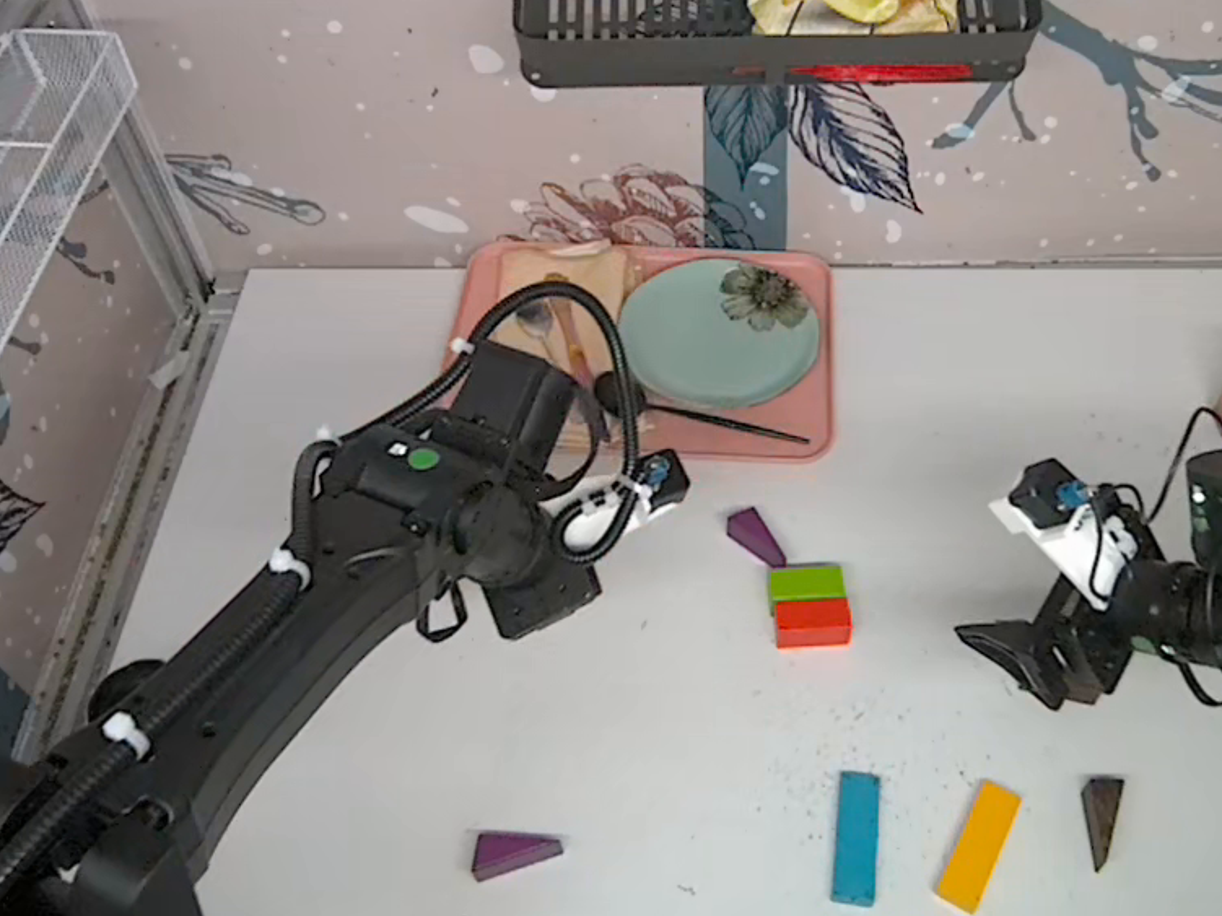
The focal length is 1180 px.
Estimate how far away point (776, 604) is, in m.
0.978
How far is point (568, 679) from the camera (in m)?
0.945
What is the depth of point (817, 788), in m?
0.887
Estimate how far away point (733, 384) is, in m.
1.113
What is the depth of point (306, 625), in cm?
50.7
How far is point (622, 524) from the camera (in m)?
0.720
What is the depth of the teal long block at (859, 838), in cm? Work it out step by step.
Opposite edges: (859, 770), (859, 907)
Real size ~ 9.4 cm
Size in pixels = 907 - 770 = 137 px
Depth = focal length * real size / size in pixels = 1180 * 9.4 / 137 = 81.0 cm
